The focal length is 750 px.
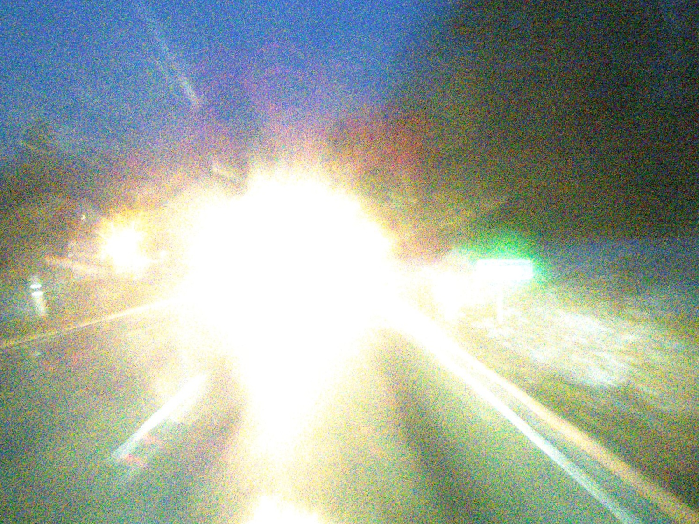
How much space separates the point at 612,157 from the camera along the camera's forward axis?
59.7 feet

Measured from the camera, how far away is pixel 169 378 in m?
9.41

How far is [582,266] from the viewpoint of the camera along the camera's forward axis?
15133mm

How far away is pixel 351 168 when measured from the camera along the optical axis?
66.2 metres

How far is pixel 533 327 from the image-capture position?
15.4m

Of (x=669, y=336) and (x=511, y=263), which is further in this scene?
(x=511, y=263)

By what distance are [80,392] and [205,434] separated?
2.52 metres

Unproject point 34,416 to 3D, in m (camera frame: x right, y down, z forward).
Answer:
(-2.99, 1.40, 7.17)

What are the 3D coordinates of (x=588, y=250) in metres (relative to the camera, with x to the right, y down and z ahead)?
(5.06, -0.23, 15.97)

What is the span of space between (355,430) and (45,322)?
428 inches

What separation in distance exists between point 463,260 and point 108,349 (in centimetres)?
724

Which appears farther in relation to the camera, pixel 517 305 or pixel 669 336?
pixel 517 305

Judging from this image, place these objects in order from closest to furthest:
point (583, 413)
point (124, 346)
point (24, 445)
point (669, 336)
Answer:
point (24, 445) < point (583, 413) < point (669, 336) < point (124, 346)

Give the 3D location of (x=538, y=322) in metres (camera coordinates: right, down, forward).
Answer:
(3.85, 1.17, 15.37)

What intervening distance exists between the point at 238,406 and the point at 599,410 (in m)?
3.58

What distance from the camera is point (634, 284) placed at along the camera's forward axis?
38.2 feet

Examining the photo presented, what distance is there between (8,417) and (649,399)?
634 cm

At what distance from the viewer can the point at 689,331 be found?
28.1 ft

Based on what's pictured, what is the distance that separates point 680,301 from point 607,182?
929 cm

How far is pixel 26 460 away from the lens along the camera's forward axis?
575 centimetres

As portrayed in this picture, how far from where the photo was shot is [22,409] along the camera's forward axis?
7.41 m

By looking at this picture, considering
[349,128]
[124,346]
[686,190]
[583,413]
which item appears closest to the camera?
[583,413]
